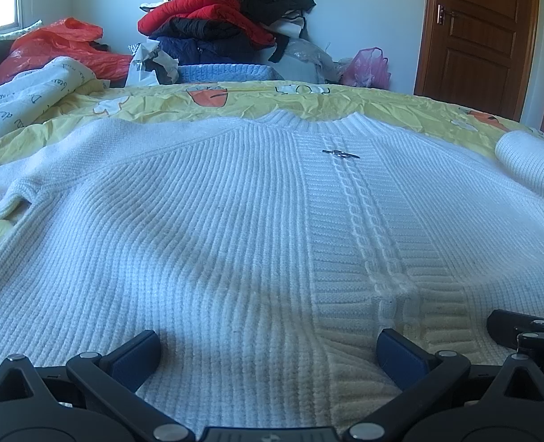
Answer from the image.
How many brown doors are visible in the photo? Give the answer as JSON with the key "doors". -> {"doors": 1}
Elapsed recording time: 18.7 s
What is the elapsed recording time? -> 18.7 s
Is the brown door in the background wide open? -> No, it's closed.
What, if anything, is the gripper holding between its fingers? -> Nothing clearly held
Please report the distance between the lens and the point at <89, 372>. (Unit: cm) -> Around 7.6 cm
